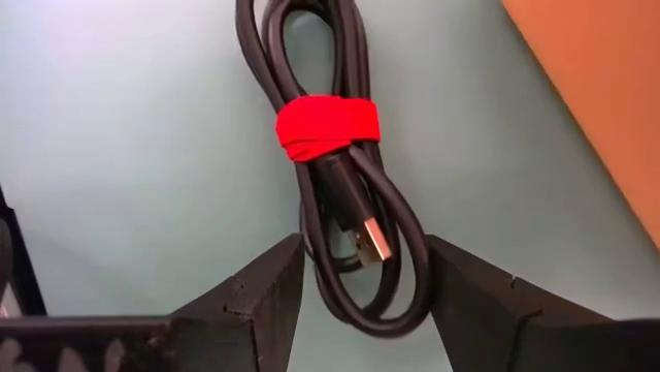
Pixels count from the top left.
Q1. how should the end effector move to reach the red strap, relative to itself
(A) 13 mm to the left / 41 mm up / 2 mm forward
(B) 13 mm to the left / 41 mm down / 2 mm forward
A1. A

